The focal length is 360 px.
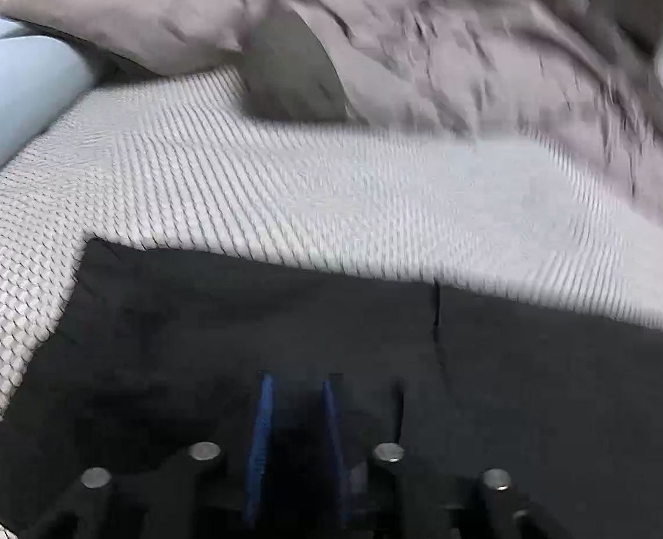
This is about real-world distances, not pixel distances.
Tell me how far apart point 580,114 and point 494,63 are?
0.758 ft

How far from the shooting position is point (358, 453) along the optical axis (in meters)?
0.08

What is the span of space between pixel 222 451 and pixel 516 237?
0.30 metres

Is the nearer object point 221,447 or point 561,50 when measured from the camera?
point 221,447

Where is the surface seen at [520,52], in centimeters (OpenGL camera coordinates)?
(32.7, 37.6, -46.6)

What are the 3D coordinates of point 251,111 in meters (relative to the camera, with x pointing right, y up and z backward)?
(-0.083, 0.174, -0.358)

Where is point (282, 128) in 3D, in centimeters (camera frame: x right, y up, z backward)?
(-4.8, 14.4, -34.2)

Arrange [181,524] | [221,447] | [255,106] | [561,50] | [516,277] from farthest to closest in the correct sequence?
[561,50], [255,106], [516,277], [221,447], [181,524]

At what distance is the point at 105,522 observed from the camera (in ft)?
0.15

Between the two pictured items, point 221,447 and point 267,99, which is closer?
point 221,447

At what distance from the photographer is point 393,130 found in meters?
0.39

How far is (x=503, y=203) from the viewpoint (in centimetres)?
33.0

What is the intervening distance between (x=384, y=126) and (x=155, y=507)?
407mm

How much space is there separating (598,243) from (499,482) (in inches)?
14.98

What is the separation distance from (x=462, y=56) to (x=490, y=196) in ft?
0.86

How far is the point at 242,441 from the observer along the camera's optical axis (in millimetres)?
80

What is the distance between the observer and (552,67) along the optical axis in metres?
0.48

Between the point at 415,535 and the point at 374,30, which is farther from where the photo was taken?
the point at 374,30

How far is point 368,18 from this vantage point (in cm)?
40.8

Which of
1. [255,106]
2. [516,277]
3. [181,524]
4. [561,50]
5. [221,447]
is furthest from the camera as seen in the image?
[561,50]

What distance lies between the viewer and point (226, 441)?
0.262ft

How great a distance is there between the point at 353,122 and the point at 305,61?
0.283 ft

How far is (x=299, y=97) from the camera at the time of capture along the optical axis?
34.5 centimetres
